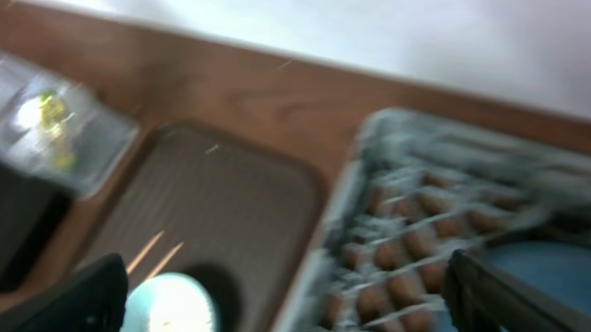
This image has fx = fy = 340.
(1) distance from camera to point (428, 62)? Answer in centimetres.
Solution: 43.1cm
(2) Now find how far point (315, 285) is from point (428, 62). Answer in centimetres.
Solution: 30.7cm
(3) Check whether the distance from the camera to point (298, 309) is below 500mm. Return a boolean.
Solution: true
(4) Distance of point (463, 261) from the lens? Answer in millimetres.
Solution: 90mm
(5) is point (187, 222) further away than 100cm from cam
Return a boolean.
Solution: false
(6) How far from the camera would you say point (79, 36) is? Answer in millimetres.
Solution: 676mm
